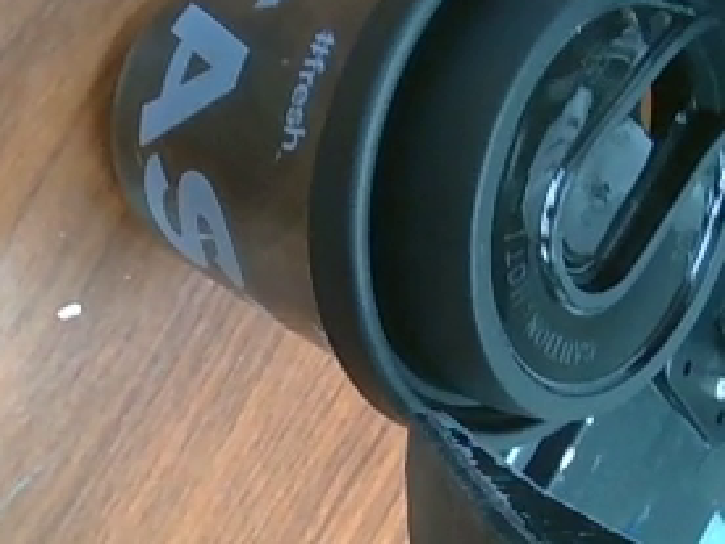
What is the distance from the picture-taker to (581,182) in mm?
154

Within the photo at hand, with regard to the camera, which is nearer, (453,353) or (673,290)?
(453,353)

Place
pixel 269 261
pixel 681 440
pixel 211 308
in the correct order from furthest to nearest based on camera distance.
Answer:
1. pixel 681 440
2. pixel 211 308
3. pixel 269 261

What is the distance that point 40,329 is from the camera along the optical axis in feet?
0.703

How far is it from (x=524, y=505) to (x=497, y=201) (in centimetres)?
4.7

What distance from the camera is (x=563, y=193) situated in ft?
0.489

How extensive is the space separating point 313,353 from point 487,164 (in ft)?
0.478

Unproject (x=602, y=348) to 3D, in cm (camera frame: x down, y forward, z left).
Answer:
(1.2, 16.5, -3.7)

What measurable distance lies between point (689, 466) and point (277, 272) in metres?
0.308

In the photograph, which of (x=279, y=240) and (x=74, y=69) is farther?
(x=74, y=69)

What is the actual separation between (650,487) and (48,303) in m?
0.271

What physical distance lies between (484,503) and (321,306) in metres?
0.047

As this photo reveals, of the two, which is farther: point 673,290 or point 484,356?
point 673,290

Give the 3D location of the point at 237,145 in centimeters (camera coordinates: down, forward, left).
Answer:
(-2.0, 16.4, 2.0)

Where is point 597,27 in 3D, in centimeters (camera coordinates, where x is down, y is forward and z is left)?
(-3.4, 14.6, -3.2)

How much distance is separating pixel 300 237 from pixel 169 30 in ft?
0.214

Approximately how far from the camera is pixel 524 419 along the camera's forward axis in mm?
170

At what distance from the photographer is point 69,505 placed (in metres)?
0.229

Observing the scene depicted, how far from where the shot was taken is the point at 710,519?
1.468 ft

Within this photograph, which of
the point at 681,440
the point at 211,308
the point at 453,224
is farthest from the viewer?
the point at 681,440

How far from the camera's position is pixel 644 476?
1.316 ft

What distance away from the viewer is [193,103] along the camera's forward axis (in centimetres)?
17.7

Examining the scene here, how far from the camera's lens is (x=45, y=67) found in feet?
0.660
